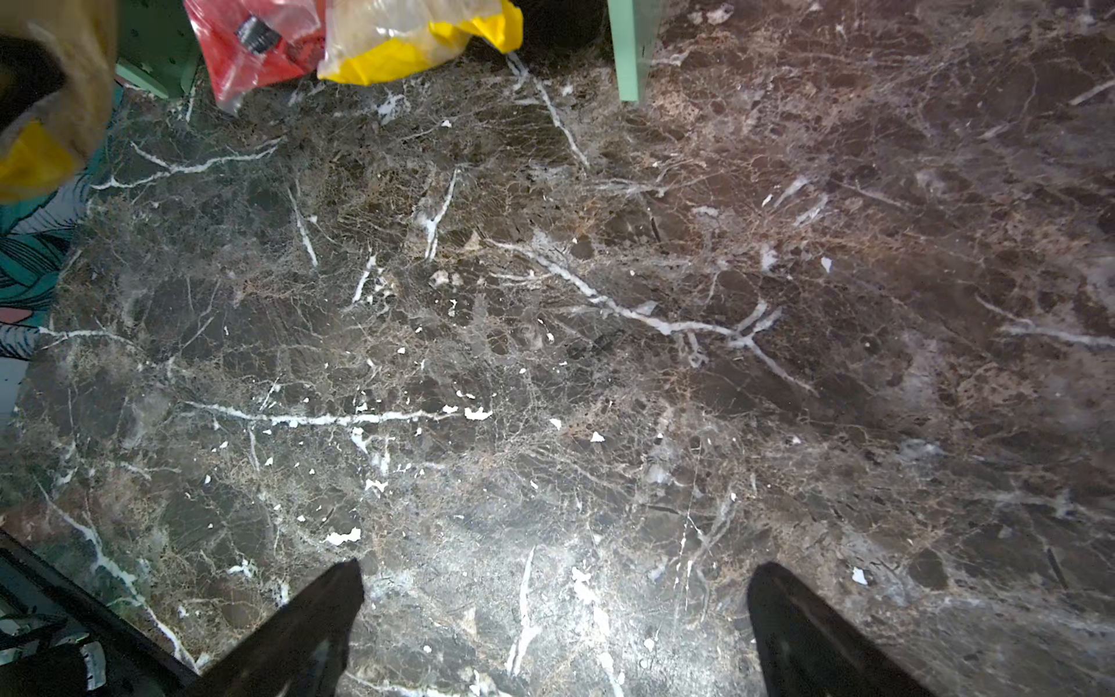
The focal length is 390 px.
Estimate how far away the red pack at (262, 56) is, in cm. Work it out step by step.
Physical span ≈ 4.9 cm
Edge pixels: (204, 56), (322, 56)
Span in the image = 322 - 204 = 118 px
Depth = focal length × physical span / span in the image = 390 × 4.9 / 118 = 16.2 cm
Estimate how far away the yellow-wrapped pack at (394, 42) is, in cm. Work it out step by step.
Physical span ≈ 7.3 cm
Edge pixels: (326, 42), (521, 42)
Span in the image = 521 - 326 = 195 px
Depth = focal length × physical span / span in the image = 390 × 7.3 / 195 = 14.6 cm
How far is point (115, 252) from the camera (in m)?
0.419
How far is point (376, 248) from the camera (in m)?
0.320
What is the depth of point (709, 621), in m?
0.216
